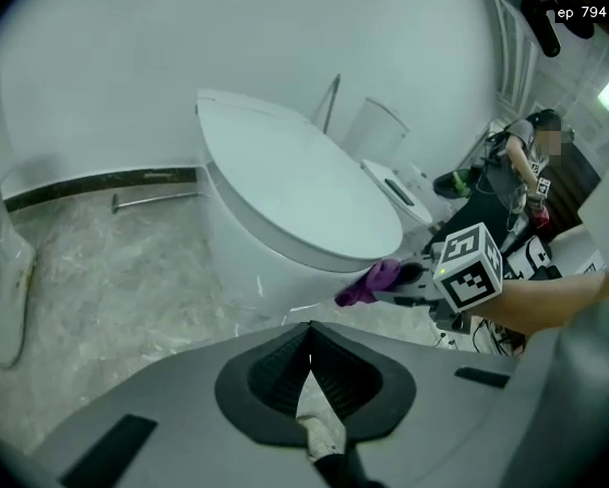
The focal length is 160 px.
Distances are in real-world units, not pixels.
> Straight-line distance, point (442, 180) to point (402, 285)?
About 1613 millimeters.
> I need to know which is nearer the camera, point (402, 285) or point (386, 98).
Point (402, 285).
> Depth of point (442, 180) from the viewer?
About 1205 millimeters.
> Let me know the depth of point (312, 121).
About 908 millimeters.
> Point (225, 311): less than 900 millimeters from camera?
Yes.
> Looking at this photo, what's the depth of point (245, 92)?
About 617 millimeters.
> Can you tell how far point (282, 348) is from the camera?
About 74 millimeters.
